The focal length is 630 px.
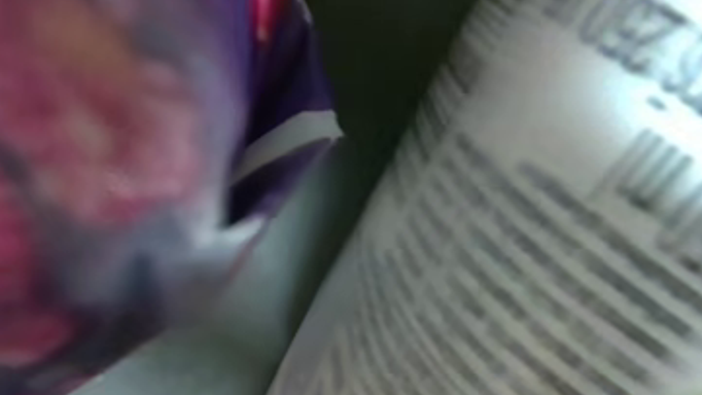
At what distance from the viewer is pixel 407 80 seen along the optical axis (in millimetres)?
115

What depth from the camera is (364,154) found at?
0.398 ft

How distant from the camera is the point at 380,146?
0.396ft

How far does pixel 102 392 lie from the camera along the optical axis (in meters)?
0.15

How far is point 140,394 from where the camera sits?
151mm

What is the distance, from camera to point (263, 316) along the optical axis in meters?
0.14

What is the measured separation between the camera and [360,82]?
0.12 meters

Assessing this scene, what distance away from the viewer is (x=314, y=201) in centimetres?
12.6
